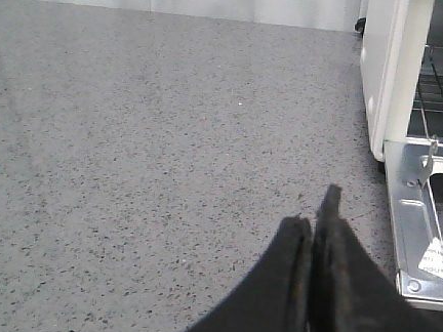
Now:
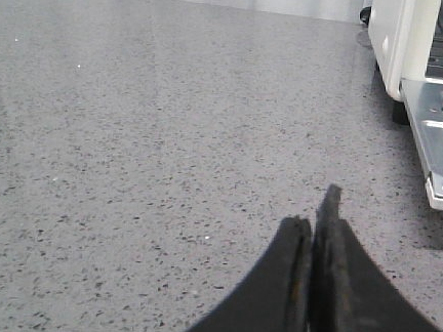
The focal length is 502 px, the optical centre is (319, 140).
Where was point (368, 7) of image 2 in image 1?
[363, 22]
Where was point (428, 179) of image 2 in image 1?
[397, 276]
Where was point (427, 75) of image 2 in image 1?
[408, 134]
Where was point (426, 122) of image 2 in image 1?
[401, 201]
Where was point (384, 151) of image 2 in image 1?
[367, 212]
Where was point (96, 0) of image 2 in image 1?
[100, 21]
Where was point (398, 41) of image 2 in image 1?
[381, 109]
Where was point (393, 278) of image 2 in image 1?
out of view
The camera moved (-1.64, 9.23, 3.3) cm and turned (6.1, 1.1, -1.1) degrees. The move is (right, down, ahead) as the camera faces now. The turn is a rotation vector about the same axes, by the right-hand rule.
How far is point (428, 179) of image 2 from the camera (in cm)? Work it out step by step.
In image 1: (397, 276)
Lens distortion: small
With the camera's turn undone = (397, 276) rotated by (-6.1, -1.1, 1.1) degrees = (387, 336)
Disparity in y = 336 − 179 = 157 px
Pixels from centre = 336 − 140 = 196 px
Depth = (focal length × move down − pixels from centre × move ahead) ÷ disparity = (502 × 9.23 − 196 × 3.3) ÷ 157 = (4633.46 − 646.8) ÷ 157 = 3986.66 ÷ 157 = 25.4 cm
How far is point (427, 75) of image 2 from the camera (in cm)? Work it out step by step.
In image 1: (408, 134)
Lens distortion: small
With the camera's turn undone = (408, 134) rotated by (-6.1, -1.1, 1.1) degrees = (398, 189)
Disparity in y = 189 − 75 = 114 px
Pixels from centre = 189 − 140 = 49 px
Depth = (focal length × move down − pixels from centre × move ahead) ÷ disparity = (502 × 9.23 − 49 × 3.3) ÷ 114 = (4633.46 − 161.7) ÷ 114 = 4471.76 ÷ 114 = 39.2 cm
